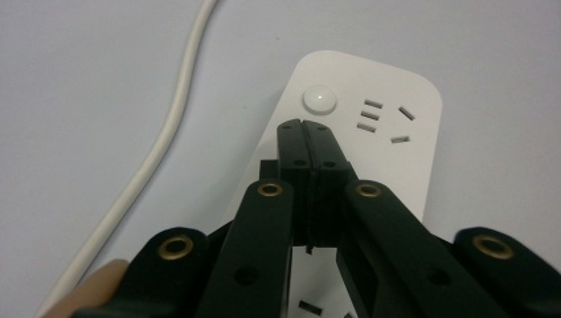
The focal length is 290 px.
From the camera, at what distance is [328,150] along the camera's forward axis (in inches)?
3.55

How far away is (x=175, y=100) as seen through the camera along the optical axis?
0.17 m

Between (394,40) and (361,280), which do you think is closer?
(361,280)

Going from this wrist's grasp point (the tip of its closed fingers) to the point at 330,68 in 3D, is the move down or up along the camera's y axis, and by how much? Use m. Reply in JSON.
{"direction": "up", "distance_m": 0.045}

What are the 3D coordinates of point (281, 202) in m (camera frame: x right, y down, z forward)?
(0.000, 0.011, 0.072)

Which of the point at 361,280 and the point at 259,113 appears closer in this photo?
the point at 361,280

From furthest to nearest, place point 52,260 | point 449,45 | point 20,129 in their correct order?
point 449,45
point 20,129
point 52,260

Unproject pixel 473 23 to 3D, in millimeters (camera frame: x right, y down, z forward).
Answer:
(131, -93, 194)

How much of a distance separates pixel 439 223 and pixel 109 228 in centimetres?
15.7

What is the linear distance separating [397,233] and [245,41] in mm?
167

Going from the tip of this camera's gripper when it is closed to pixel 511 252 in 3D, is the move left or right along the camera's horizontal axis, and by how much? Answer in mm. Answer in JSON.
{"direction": "right", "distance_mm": 37}

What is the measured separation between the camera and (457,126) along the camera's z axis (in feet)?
0.52

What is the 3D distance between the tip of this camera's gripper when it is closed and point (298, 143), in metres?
0.02

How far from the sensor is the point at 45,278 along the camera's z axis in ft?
0.42

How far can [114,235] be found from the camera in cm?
13.7

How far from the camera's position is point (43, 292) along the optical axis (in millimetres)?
126

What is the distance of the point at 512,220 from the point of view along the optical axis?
13.6cm

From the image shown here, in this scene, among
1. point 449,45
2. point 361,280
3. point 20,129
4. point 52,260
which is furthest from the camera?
point 449,45

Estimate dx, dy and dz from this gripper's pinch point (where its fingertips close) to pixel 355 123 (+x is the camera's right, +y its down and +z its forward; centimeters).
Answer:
(2.2, -1.7, 1.2)

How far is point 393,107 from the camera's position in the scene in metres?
0.13

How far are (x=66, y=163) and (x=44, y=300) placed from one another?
67 millimetres

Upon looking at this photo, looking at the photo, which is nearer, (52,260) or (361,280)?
(361,280)

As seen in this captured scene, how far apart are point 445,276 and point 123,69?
0.659ft

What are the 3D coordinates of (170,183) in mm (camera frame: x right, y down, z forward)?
(-57, 13, 148)

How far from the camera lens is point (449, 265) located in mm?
53

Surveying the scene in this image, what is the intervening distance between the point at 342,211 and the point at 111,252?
0.372 ft
